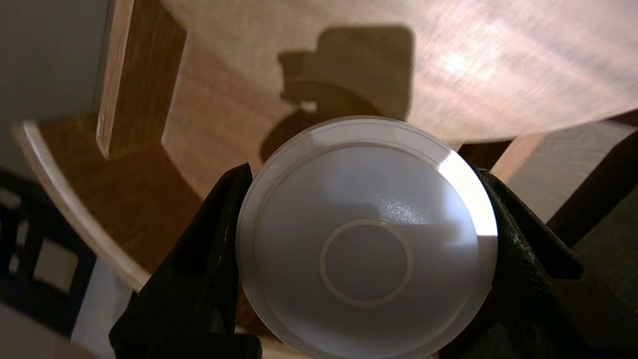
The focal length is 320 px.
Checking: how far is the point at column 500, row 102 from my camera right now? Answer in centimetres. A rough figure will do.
15 centimetres.

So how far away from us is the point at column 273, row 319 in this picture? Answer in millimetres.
Depth: 89 millimetres.

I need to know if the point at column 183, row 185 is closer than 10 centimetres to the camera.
no

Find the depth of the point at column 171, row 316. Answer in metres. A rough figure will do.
I'd estimate 0.06 metres.

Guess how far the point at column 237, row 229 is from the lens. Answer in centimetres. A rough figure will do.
9 centimetres from the camera.

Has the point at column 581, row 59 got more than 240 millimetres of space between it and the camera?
no

